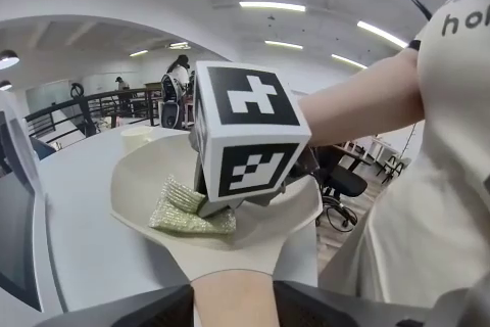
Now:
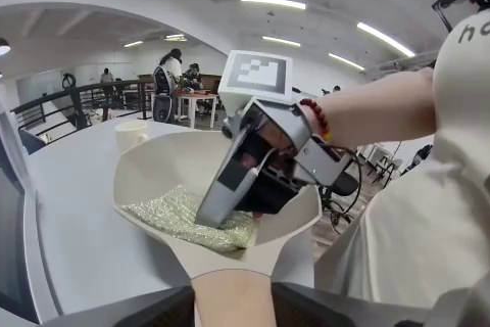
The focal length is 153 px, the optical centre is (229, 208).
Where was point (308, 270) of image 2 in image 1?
[312, 269]
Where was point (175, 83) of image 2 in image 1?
[181, 90]
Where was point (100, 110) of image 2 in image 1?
[109, 118]
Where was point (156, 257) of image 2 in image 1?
[157, 254]
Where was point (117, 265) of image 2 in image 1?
[120, 262]
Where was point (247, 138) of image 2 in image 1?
moved
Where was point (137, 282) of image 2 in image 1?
[137, 278]
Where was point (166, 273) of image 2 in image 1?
[166, 270]
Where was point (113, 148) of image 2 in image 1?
[120, 153]
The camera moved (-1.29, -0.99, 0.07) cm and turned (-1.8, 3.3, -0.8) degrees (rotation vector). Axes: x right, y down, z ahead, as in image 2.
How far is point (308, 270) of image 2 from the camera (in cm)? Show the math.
Same point in image 1: (312, 269)
Lens distortion: too large to triangulate
Estimated depth: about 21.2 cm
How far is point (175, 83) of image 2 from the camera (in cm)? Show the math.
Same point in image 1: (181, 90)
Lens distortion: too large to triangulate
Estimated depth: about 180.3 cm
